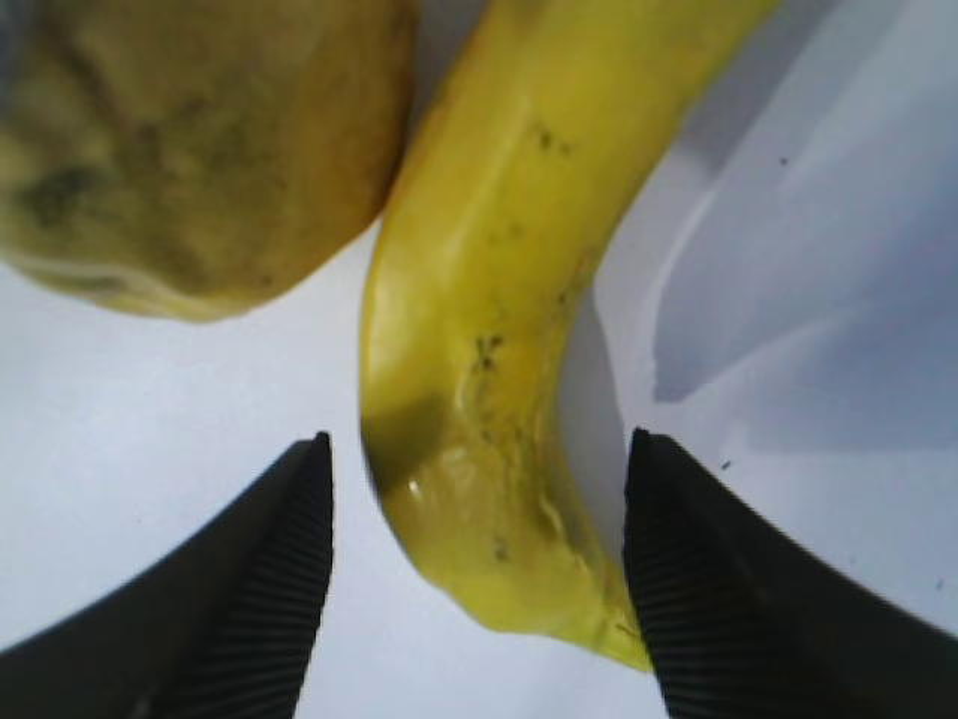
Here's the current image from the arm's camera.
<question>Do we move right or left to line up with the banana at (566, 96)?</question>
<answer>Right</answer>
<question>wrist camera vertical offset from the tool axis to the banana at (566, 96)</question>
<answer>Up 6.2 centimeters</answer>
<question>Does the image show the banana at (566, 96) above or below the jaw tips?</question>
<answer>Above</answer>
